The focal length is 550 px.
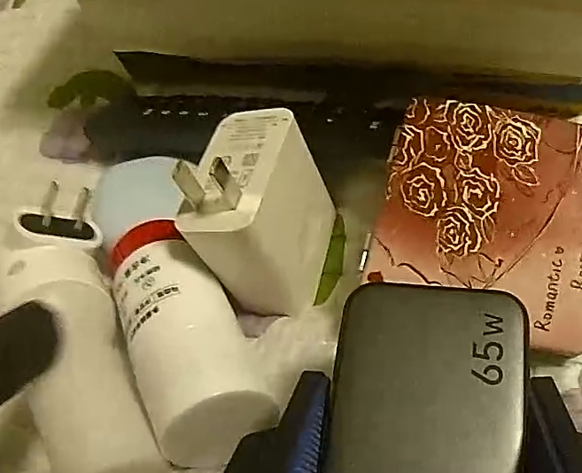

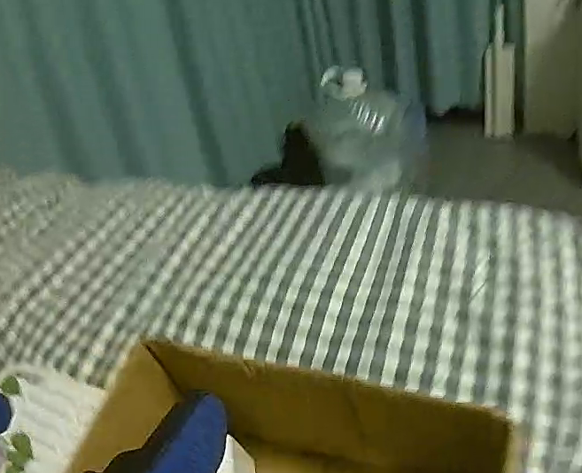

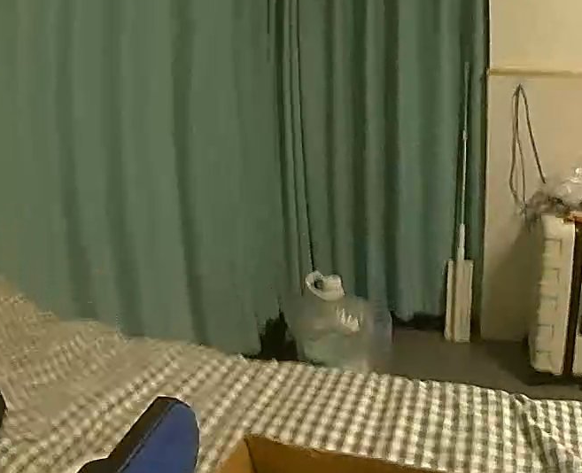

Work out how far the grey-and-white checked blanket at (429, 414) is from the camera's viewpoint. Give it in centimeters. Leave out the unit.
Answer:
62.2
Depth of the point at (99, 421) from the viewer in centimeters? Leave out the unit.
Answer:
65.0
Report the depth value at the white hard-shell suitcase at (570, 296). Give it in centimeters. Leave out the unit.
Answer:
168.2
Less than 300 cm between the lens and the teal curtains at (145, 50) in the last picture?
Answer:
yes
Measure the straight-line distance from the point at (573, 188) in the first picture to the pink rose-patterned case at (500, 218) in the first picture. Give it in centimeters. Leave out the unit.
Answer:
2.4
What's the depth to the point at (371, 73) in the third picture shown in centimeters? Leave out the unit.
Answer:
226.9
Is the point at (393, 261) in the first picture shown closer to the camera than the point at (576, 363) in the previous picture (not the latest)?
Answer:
yes
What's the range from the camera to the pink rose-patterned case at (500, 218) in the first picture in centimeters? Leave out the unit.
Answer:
14.5
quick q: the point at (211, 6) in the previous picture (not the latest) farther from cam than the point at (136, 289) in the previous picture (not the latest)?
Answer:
yes
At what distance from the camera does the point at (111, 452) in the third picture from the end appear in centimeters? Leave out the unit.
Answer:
12.9
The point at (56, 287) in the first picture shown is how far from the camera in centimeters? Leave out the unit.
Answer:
15.6
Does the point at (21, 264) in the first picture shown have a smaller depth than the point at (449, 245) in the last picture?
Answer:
yes
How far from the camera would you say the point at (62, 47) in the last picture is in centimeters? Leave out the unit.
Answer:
131.2
